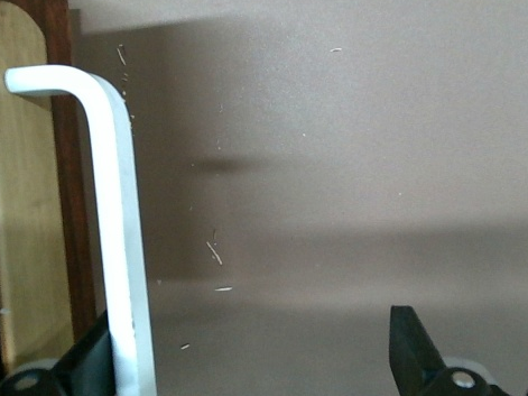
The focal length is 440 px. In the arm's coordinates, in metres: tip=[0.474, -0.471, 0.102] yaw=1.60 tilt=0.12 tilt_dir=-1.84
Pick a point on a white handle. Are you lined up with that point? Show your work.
White handle: at (44, 80)
Where the gripper would land: (294, 241)
Gap right in the picture ~ -0.058 m
Gap up in the picture ~ 0.087 m
Picture right, in the arm's axes = (cos(yaw), sin(yaw)) = (cos(1.60), sin(1.60)) = (-0.029, 1.000)
Picture up, in the arm's axes = (-sin(yaw), cos(yaw)) = (-1.000, -0.029)
Move = gap right * picture right + gap up * picture up = -0.058 * (-0.029, 1.000) + 0.087 * (-1.000, -0.029) = (-0.085, -0.061) m
Goal = tip + move = (0.474, -0.471) + (-0.085, -0.061) = (0.389, -0.532) m
Length of the move = sqrt((-0.085)**2 + (-0.061)**2) = 0.105 m
Lined up (within 0.02 m)? 0.105 >= 0.02, so no
